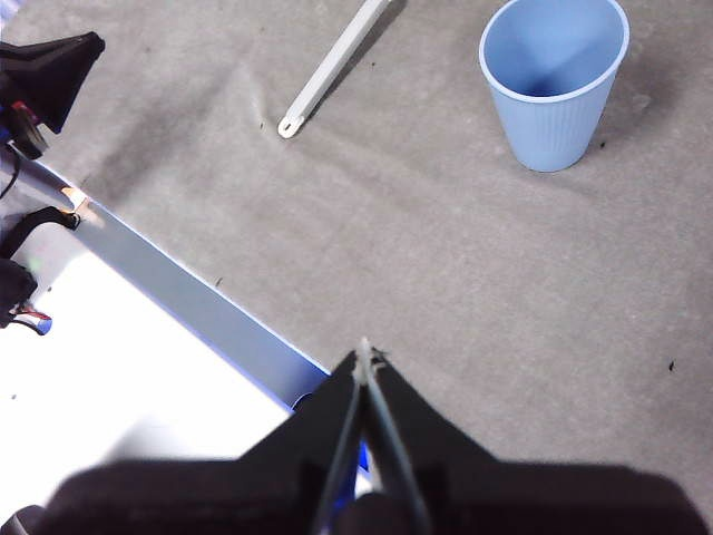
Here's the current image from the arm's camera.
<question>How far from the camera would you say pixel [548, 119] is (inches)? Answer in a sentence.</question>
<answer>The camera sees pixel [548, 119] at a depth of 12.0 inches.</answer>
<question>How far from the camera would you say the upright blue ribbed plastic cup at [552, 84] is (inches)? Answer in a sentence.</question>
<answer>The camera sees the upright blue ribbed plastic cup at [552, 84] at a depth of 14.5 inches.</answer>
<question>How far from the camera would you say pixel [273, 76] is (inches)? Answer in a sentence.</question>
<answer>The camera sees pixel [273, 76] at a depth of 20.0 inches.</answer>
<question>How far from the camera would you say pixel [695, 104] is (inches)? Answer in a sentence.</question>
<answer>The camera sees pixel [695, 104] at a depth of 14.5 inches.</answer>
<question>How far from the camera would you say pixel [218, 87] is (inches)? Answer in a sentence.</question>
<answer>The camera sees pixel [218, 87] at a depth of 20.7 inches.</answer>
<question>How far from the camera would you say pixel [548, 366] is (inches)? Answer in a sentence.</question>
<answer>The camera sees pixel [548, 366] at a depth of 13.4 inches.</answer>
